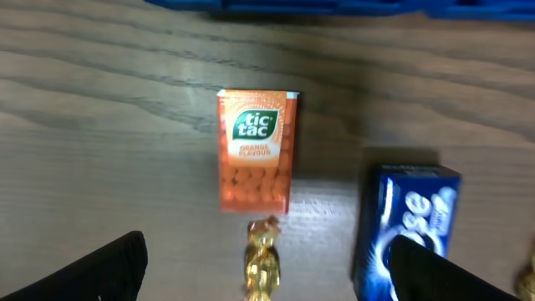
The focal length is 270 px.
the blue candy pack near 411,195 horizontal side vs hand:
right
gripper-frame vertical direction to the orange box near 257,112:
up
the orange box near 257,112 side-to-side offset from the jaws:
left by 0.006 metres
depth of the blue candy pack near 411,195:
0.130 metres
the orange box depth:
0.132 metres
